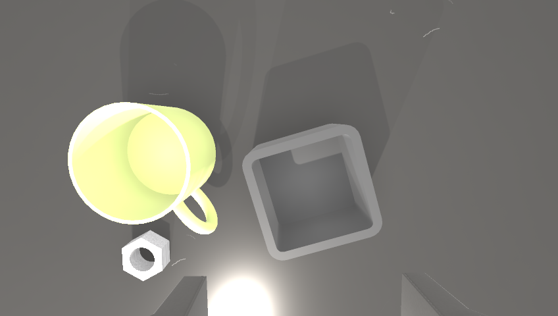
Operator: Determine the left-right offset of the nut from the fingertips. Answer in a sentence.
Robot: With respect to the gripper tips, the lateral displacement of the nut is 14.8 cm to the left.
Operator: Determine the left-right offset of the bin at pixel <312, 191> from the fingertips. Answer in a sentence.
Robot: With respect to the gripper tips, the lateral displacement of the bin is 2.5 cm to the right.
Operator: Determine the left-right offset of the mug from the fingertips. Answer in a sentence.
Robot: With respect to the gripper tips, the lateral displacement of the mug is 14.2 cm to the left.
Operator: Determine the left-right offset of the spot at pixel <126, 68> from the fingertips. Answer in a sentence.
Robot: With respect to the gripper tips, the lateral displacement of the spot at pixel <126, 68> is 15.6 cm to the left.
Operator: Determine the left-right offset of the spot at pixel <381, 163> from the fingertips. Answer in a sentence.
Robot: With respect to the gripper tips, the lateral displacement of the spot at pixel <381, 163> is 9.3 cm to the right.
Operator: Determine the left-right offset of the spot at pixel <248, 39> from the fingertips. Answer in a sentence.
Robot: With respect to the gripper tips, the lateral displacement of the spot at pixel <248, 39> is 3.8 cm to the left.
